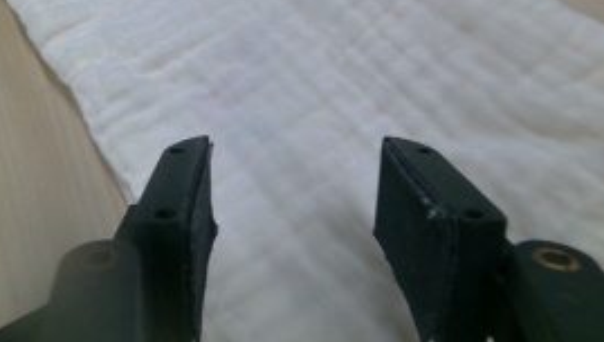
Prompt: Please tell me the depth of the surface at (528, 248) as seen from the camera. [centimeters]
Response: 7.1 cm.

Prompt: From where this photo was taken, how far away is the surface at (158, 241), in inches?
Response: 2.8 in.

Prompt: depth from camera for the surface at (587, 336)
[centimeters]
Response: 5.6 cm.

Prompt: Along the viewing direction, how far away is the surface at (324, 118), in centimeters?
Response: 15.3 cm.

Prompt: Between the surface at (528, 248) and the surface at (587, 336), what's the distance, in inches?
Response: 0.6 in.

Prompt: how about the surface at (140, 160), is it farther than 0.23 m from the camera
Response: No.

